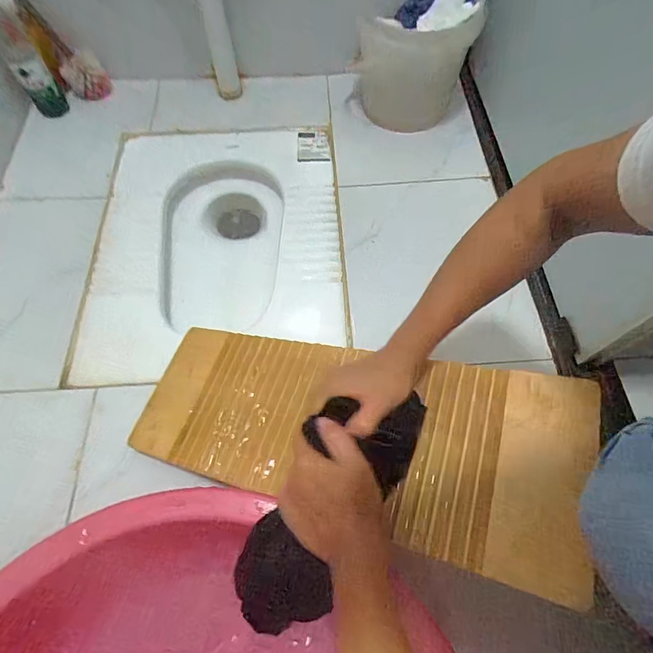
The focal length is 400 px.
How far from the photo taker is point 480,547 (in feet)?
1.17

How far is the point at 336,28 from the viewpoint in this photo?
0.85 meters

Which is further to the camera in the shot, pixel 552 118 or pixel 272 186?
pixel 552 118

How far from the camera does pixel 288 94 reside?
111.5 cm

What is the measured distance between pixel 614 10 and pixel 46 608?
130.4cm

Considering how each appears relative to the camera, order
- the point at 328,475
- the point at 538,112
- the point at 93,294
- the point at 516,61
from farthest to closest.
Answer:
the point at 538,112
the point at 516,61
the point at 93,294
the point at 328,475

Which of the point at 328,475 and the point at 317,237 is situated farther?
the point at 317,237

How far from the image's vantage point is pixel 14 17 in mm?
802

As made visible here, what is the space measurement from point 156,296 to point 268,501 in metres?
0.48

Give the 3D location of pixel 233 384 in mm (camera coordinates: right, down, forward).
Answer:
(-127, 79, 550)

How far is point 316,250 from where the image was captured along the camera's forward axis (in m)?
0.74

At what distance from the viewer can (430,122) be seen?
1.05 m

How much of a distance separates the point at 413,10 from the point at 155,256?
0.72m

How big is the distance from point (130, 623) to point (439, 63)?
41.00 inches

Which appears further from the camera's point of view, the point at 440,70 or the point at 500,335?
the point at 440,70

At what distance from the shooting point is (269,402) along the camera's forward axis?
52.0cm

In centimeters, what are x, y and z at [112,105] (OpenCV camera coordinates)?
(-53.1, -54.8, 99.9)

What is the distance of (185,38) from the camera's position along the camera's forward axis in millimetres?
1029

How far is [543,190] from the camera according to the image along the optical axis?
0.34 meters

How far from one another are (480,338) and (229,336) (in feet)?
1.27

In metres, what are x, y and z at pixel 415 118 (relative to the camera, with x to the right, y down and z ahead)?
(0.226, -0.526, 1.017)

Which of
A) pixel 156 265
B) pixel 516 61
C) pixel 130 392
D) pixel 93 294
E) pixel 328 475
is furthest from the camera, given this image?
pixel 516 61

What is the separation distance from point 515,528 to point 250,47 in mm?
1148
